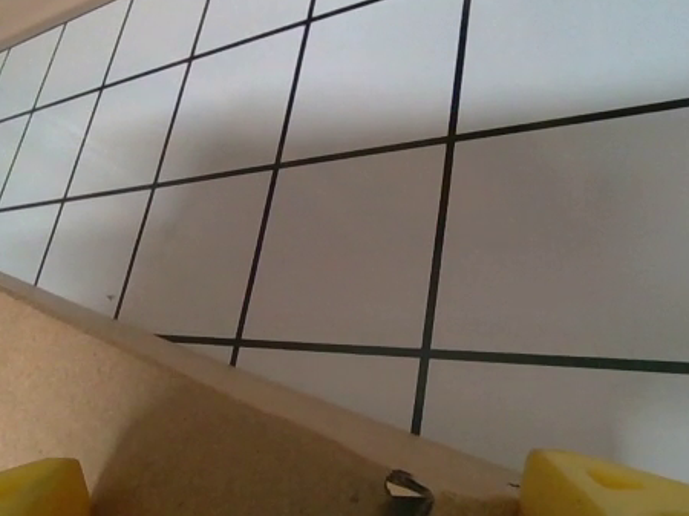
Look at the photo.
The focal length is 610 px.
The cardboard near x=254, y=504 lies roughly 0.6 inches from the fingertips.
